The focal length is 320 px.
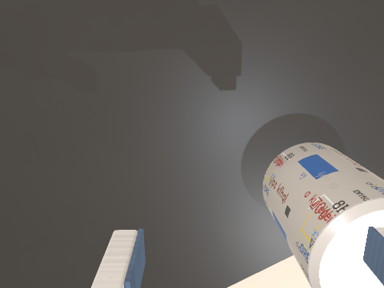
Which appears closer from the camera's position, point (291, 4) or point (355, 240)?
point (355, 240)

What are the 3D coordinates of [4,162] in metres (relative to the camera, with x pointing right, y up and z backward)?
(-0.150, -0.015, -0.260)

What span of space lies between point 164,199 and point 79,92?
0.359 ft

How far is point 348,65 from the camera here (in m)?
0.246

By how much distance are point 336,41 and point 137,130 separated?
164mm

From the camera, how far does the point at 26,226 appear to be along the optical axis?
0.276 meters

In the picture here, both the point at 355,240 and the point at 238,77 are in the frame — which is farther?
the point at 238,77

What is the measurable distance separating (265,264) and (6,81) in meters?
0.262

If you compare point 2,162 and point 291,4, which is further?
point 2,162

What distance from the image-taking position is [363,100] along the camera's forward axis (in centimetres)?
25.4

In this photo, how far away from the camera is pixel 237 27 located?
0.237m

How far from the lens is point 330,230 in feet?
0.532

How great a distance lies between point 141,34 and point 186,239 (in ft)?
0.566

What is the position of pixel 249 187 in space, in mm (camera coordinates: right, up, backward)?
(48, -37, -272)

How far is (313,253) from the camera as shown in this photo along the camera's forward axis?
16.7 cm

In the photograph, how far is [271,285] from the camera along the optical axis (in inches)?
22.72

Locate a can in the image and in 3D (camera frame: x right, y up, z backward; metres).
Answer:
[337, 223], at (0.073, -0.040, -0.161)

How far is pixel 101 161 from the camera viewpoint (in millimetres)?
262
